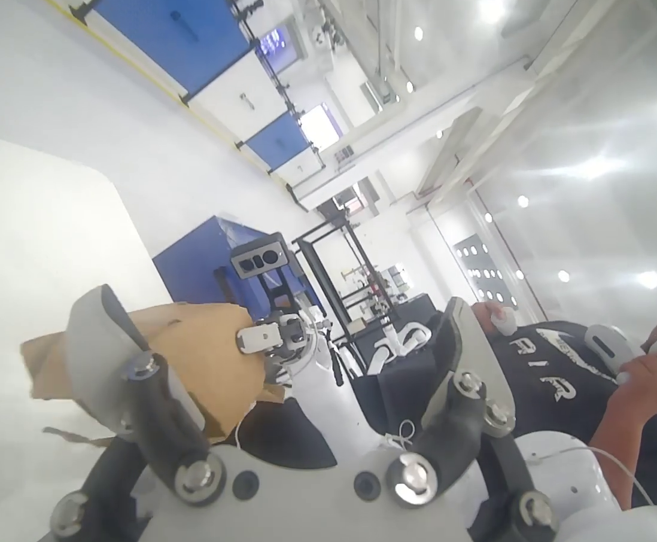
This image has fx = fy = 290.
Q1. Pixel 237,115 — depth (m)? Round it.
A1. 4.18 metres

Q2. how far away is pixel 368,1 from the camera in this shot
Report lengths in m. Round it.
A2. 5.17 metres

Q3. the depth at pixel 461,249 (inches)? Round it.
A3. 284 inches

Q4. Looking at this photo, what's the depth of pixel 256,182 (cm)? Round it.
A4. 479 centimetres

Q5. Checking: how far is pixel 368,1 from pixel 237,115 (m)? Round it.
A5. 3.43 metres

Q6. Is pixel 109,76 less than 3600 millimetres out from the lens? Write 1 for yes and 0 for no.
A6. 1

